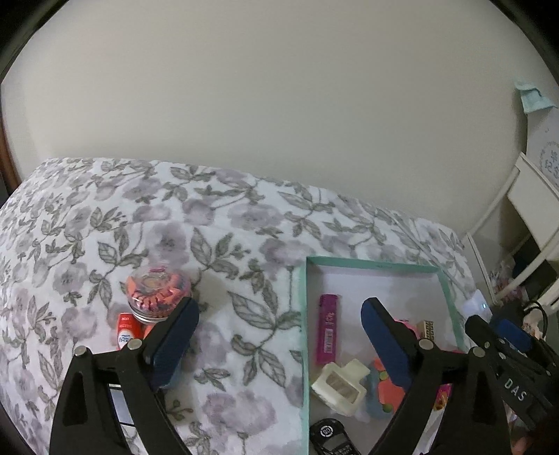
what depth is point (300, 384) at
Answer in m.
It's 0.174m away.
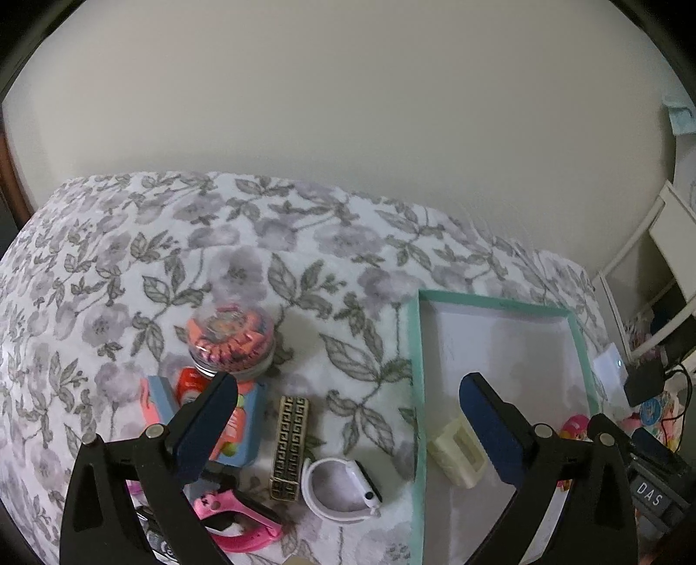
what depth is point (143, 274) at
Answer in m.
It's 0.235m away.
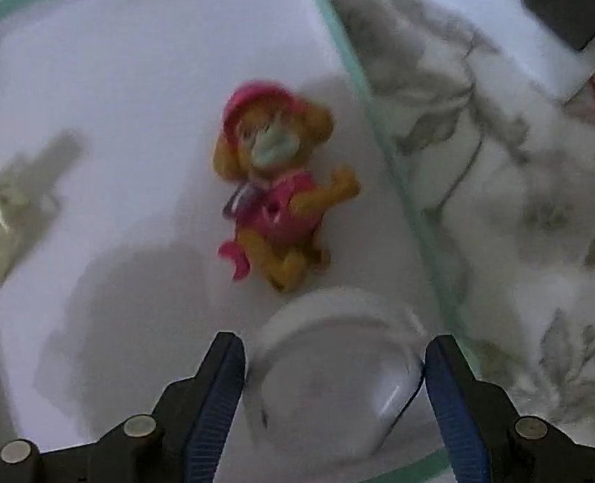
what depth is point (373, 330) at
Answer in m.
It's 0.121m away.
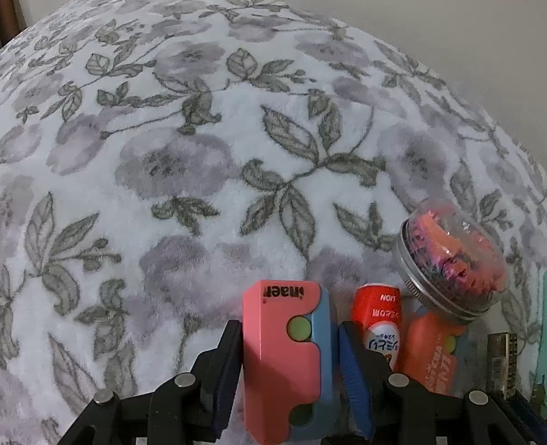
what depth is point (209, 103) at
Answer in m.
It's 0.179m away.
